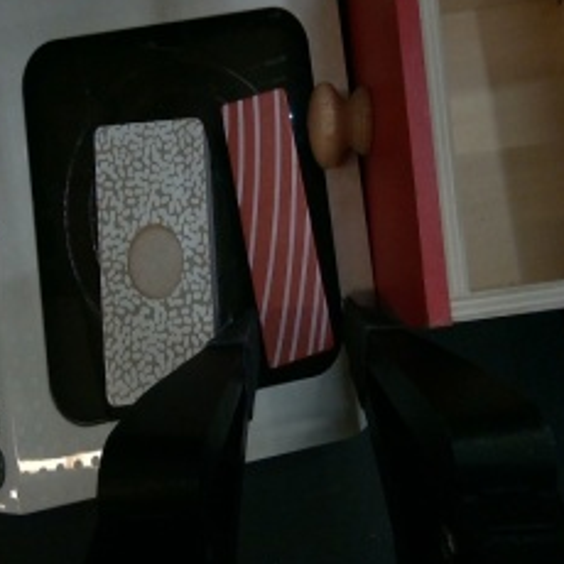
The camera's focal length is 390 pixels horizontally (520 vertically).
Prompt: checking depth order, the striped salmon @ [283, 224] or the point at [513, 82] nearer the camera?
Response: The striped salmon @ [283, 224]

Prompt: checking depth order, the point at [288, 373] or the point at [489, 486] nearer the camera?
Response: The point at [489, 486]

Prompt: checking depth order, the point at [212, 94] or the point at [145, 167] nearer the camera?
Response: The point at [145, 167]

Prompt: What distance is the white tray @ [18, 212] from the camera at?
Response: Around 15 centimetres

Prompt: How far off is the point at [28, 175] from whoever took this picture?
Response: Around 15 centimetres

